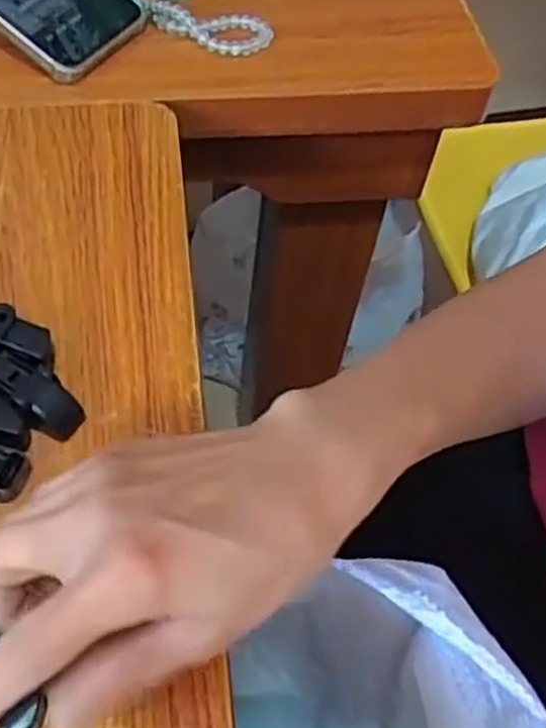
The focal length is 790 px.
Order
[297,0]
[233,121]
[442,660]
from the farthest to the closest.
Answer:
[297,0] → [233,121] → [442,660]

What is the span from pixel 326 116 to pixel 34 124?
173 mm

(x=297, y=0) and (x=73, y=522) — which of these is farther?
(x=297, y=0)

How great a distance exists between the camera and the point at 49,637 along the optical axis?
235 mm

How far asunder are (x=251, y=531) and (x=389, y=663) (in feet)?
0.564

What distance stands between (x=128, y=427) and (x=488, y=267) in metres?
0.478

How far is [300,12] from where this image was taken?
0.501 meters

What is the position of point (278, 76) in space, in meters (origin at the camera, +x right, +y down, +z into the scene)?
(0.003, -0.173, 0.461)

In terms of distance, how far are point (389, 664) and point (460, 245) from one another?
0.637 meters

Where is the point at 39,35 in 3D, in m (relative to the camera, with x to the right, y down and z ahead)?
(-0.135, -0.190, 0.435)

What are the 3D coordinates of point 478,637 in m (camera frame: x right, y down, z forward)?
(0.078, 0.103, 0.318)

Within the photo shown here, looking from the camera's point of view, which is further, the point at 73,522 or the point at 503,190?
the point at 503,190

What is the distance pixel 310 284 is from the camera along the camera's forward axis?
65.2 cm

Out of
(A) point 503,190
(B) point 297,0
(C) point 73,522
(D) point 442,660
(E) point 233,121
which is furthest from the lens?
(A) point 503,190

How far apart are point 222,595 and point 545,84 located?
157.5 centimetres

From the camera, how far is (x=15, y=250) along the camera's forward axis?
37.2 cm

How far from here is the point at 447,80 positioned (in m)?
0.469

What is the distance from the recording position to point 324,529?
10.36 inches

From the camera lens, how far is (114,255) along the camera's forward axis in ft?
1.241

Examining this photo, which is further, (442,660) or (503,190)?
(503,190)

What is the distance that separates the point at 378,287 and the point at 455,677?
52.8cm

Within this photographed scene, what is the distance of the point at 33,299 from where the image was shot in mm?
361

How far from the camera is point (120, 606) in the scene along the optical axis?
236mm
